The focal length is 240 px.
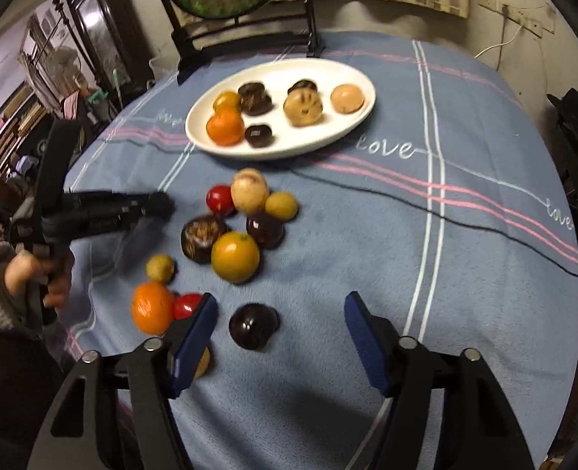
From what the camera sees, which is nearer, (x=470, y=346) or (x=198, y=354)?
(x=198, y=354)

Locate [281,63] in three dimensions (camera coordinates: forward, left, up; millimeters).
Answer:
(334, 11, 295)

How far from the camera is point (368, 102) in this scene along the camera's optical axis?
240mm

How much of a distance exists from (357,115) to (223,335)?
0.273 metres

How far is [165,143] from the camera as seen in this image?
32.6 centimetres

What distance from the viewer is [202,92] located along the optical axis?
0.393 metres

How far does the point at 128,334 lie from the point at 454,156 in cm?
38.4

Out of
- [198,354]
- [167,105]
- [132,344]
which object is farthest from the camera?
[167,105]

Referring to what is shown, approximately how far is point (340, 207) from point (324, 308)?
0.091 meters

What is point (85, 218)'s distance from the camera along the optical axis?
13.6 cm

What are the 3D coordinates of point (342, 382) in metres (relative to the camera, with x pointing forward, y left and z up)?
(0.138, -0.037, -0.101)

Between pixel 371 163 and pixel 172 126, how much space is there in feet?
1.102

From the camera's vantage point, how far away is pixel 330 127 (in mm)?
258

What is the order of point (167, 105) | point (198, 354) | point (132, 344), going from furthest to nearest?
point (167, 105) → point (132, 344) → point (198, 354)

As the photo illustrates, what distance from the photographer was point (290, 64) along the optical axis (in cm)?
33.1

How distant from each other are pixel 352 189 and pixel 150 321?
0.209m

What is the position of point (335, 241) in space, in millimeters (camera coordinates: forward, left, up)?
(193, -38, -5)

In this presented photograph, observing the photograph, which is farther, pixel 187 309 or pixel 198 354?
pixel 187 309

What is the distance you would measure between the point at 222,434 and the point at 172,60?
140.6cm

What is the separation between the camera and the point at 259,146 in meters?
0.253

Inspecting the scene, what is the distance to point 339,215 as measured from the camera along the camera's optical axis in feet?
0.671

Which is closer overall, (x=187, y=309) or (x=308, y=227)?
(x=187, y=309)

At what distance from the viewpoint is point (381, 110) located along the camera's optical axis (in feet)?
0.864
